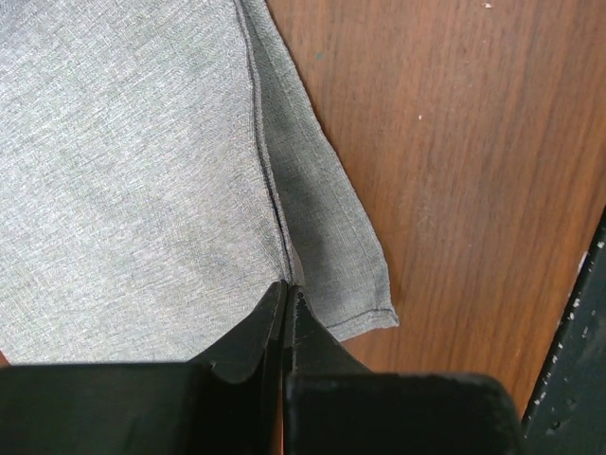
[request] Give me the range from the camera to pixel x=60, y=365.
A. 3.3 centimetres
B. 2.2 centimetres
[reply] A
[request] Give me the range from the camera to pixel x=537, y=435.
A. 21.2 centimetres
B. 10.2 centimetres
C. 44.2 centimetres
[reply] A
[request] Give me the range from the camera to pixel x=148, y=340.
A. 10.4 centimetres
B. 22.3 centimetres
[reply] B
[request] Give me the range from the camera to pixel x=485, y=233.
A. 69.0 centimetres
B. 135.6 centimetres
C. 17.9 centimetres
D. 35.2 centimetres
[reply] C
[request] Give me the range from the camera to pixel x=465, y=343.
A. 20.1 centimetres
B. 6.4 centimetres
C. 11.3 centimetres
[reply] A
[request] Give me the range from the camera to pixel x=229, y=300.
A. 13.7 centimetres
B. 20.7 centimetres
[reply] B
